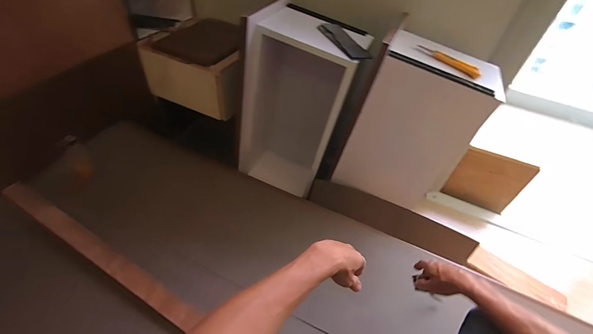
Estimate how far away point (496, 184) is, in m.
1.325
